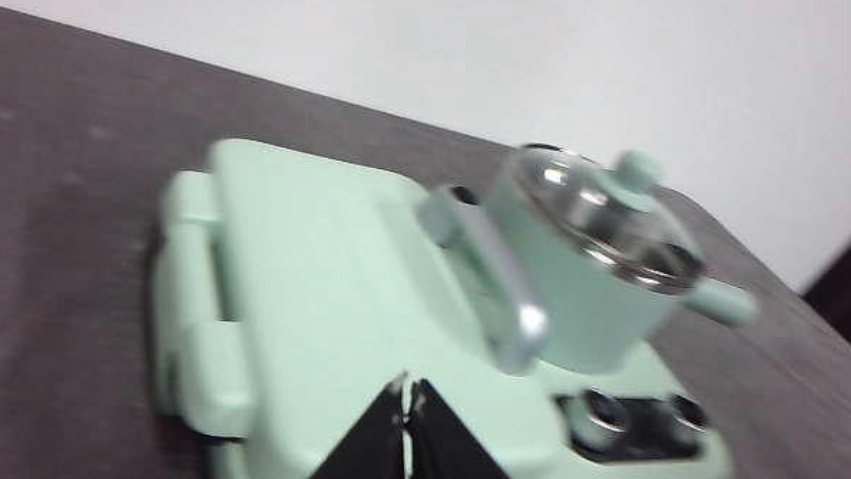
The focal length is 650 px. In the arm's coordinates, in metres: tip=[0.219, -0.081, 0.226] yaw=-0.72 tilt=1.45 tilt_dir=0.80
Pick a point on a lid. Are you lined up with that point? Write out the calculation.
Lid: at (605, 210)
Where the gripper would land, going straight down: below the picture
Error right in the picture: about 0.162 m
Error up in the picture: about 0.305 m
Picture right, in the arm's axes = (cos(yaw), sin(yaw)) = (cos(-0.72), sin(-0.72)) = (0.752, -0.659)
Picture up, in the arm's axes = (-sin(yaw), cos(yaw)) = (0.659, 0.752)
Move = error right * picture right + error up * picture up = 0.162 * (0.752, -0.659) + 0.305 * (0.659, 0.752) = (0.323, 0.123) m
Target = tip + move = (0.219, -0.081) + (0.323, 0.123) = (0.542, 0.042) m
Length of the move = sqrt(0.323^2 + 0.123^2) = 0.346 m
Lined up (within 0.02 m)? 0.346 >= 0.02, so no
